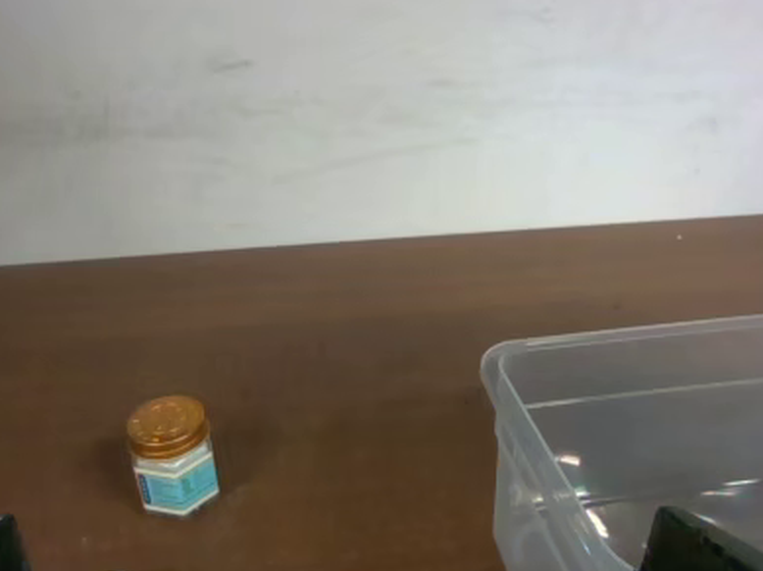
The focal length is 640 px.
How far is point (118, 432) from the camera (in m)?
0.39
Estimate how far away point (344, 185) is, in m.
0.60
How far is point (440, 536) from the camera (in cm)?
30.9
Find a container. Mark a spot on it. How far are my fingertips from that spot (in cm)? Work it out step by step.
Where the fingertips would meet: at (334, 544), depth ~ 9.5 cm
Container: at (167, 426), depth ~ 30.8 cm
Ahead = object depth - fingertip depth = 30.8 - 9.5 = 21.3 cm
Right of the fingertips ~ -8.3 cm
Down from the fingertips ~ 1.8 cm
Straight-line distance = sqrt(ahead**2 + right**2 + down**2) = sqrt(21.3**2 + (-8.3)**2 + 1.8**2) = 22.9 cm
